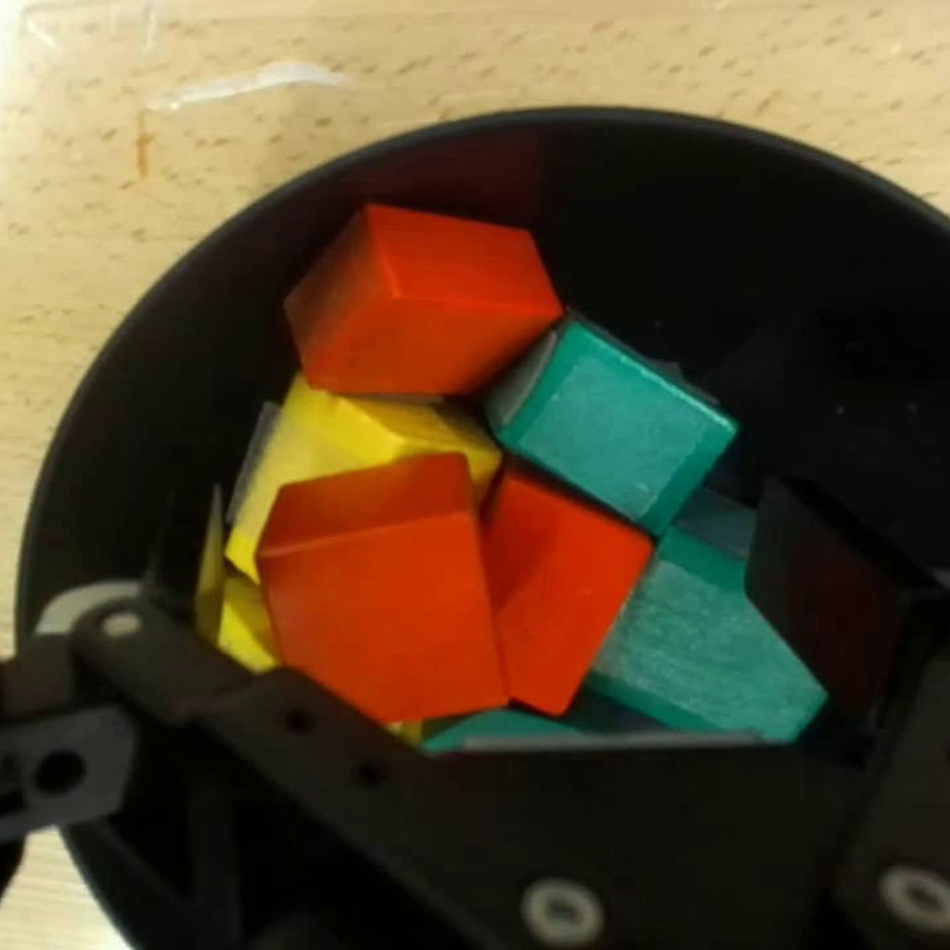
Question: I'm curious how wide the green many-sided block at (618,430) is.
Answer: around 2.3 cm

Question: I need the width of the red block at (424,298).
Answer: around 3.0 cm

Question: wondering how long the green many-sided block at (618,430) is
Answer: around 3.6 cm

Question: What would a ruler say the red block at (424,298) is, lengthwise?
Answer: around 4.4 cm

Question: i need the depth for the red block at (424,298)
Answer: around 14.3 cm

